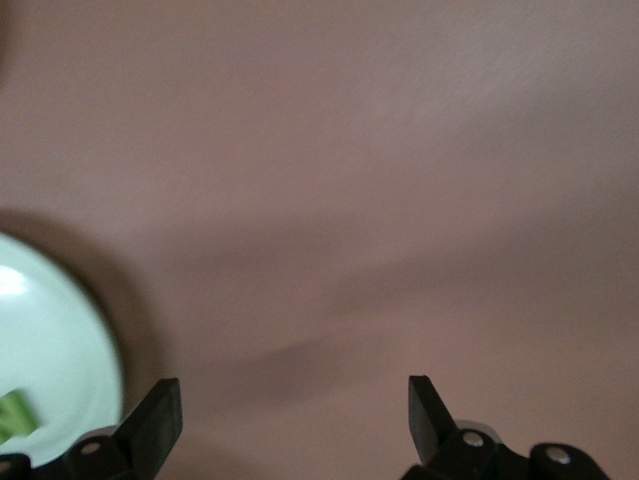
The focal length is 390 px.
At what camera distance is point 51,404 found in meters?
0.255

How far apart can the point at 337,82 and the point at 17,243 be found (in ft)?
0.706

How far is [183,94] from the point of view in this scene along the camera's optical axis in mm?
223

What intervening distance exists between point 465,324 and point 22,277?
0.921 ft

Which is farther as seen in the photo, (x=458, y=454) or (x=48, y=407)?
(x=48, y=407)

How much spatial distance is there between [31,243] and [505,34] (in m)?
0.310

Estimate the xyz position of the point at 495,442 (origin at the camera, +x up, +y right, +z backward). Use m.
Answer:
(-0.054, 0.047, -0.103)

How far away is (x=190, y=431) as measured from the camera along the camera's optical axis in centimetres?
26.3

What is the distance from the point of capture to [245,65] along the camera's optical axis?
0.720 ft

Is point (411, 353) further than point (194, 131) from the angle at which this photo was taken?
Yes

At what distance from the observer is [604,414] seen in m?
0.257

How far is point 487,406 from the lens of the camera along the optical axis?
0.843 ft

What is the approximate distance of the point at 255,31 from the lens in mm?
216

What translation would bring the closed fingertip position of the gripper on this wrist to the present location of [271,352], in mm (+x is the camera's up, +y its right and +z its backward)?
(-13, -22, -88)

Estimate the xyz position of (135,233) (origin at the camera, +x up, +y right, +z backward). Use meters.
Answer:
(0.005, -0.116, -0.238)

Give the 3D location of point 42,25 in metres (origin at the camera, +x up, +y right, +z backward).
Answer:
(0.122, -0.158, -0.216)

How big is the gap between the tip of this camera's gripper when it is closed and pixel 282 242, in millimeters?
96

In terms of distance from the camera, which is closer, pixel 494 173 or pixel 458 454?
pixel 458 454

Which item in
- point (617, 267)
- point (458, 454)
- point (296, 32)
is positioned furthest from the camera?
point (617, 267)

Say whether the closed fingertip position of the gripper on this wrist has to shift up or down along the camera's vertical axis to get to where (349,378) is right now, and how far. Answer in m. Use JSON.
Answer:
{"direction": "down", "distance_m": 0.031}

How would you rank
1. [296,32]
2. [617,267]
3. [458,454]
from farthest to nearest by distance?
1. [617,267]
2. [296,32]
3. [458,454]

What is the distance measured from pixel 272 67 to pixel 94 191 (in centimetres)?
13.1

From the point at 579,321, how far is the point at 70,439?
34.4 cm

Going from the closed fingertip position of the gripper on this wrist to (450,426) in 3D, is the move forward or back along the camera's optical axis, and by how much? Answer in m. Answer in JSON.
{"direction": "back", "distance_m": 0.050}

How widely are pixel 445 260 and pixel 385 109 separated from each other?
0.098 m

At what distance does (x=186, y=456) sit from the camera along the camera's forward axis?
0.267m

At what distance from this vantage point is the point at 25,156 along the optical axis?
0.230 metres
